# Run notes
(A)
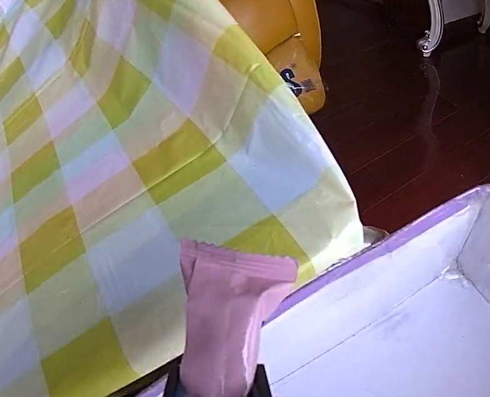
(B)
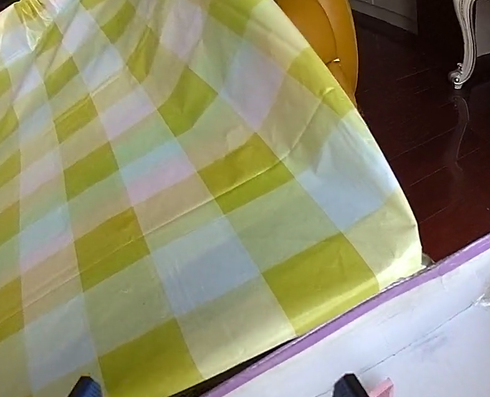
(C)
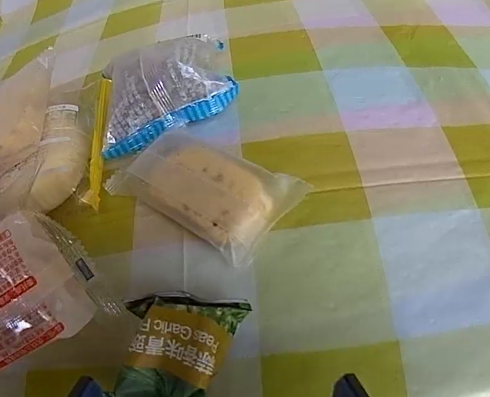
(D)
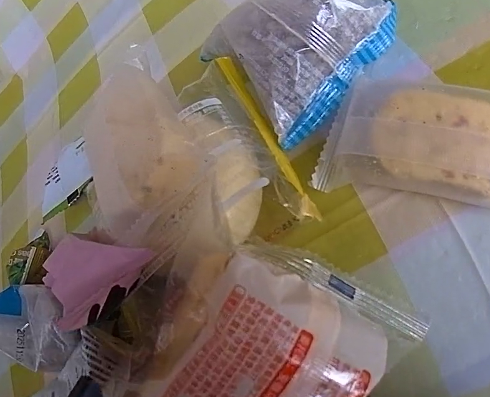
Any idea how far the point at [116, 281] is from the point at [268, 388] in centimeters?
6.0

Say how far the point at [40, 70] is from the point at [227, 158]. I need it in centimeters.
34.5

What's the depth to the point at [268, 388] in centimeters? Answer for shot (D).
8.5

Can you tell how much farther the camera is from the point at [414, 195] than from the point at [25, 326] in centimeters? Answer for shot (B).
75.9

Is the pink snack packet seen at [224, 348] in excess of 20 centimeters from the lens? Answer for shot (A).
No

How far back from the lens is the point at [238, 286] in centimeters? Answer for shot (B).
22.0

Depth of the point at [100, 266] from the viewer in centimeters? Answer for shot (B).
25.7

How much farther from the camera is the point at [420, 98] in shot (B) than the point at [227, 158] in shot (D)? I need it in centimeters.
117.1

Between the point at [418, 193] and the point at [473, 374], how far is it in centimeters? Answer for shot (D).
6.5

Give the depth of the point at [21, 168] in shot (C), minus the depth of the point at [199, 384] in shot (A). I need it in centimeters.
6.4

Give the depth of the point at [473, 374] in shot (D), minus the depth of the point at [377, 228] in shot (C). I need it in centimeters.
-6.6

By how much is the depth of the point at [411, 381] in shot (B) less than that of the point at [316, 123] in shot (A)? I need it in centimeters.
88.4

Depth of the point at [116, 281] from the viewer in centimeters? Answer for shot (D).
11.6

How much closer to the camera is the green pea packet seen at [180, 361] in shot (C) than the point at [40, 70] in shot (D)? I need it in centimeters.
24.1

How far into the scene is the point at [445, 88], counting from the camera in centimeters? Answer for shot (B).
132.5

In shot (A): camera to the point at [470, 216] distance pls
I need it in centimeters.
24.8

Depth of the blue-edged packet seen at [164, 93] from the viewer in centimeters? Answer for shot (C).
18.8

